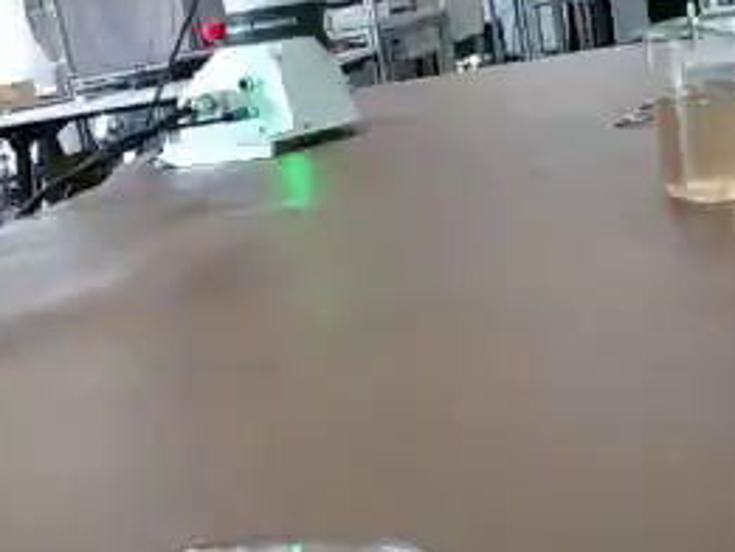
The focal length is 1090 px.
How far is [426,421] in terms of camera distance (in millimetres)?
382

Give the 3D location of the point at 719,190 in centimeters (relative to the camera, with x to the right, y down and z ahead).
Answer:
(19.7, -4.8, 59.9)

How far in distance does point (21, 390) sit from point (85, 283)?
0.21 m

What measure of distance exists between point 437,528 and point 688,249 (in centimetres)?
27.4

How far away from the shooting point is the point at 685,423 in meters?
0.34

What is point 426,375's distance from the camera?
0.43m

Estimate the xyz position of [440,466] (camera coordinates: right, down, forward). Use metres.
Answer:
(0.023, 0.059, 0.344)

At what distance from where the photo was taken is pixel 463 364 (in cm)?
43.2

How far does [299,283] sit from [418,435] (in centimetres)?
24.7

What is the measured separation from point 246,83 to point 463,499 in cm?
90.0

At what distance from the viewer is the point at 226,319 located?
1.833 feet

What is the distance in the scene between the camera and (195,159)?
118.4 centimetres

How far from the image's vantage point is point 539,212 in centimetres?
66.6

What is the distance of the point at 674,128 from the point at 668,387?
0.899ft

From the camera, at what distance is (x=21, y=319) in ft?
2.10

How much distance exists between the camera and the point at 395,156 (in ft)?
3.33

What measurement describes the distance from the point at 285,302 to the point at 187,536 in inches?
9.94

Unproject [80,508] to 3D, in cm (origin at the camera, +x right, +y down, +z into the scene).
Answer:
(-9.3, 7.5, 36.6)
